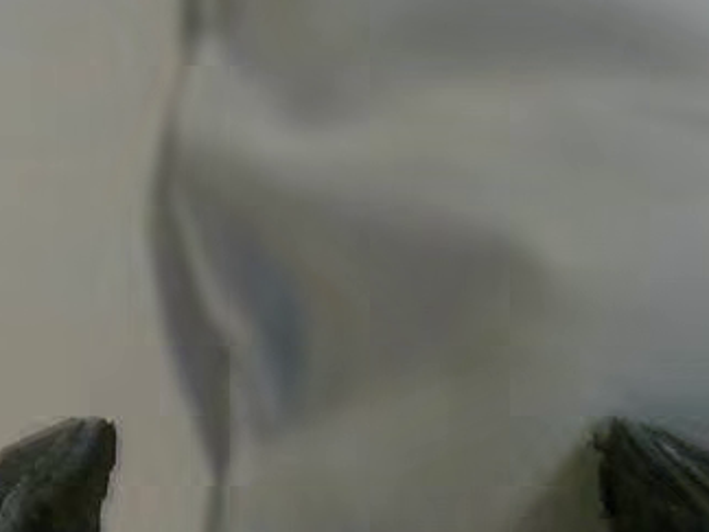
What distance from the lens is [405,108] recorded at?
0.160 meters

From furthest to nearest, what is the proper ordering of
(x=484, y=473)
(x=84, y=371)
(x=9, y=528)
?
1. (x=84, y=371)
2. (x=484, y=473)
3. (x=9, y=528)

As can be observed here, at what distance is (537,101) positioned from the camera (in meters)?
0.143

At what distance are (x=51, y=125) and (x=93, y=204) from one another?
37mm

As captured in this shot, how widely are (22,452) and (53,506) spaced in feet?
0.035

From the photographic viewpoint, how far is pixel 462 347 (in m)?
0.126

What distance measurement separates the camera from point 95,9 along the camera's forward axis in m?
0.323

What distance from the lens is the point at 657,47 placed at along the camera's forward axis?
0.139 metres

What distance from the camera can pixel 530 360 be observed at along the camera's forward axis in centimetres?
11.5

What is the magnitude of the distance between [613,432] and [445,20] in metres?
0.087

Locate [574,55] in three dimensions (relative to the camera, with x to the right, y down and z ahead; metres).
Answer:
(0.033, -0.032, 0.144)

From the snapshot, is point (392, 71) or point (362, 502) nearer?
point (362, 502)

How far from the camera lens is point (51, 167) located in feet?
0.867

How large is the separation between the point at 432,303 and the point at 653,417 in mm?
37

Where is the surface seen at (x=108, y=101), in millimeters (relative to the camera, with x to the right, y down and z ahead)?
(-81, -54, 290)

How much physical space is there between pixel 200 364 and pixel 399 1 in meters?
0.105

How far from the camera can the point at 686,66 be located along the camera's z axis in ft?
0.445

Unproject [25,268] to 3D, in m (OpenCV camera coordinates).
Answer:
(-0.090, 0.001, 0.237)

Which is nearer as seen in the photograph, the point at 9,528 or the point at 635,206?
the point at 9,528

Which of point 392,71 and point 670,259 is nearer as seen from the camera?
point 670,259

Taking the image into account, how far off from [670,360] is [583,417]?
0.49 inches

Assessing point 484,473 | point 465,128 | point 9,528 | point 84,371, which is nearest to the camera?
point 9,528

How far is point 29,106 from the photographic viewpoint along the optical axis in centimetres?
28.1
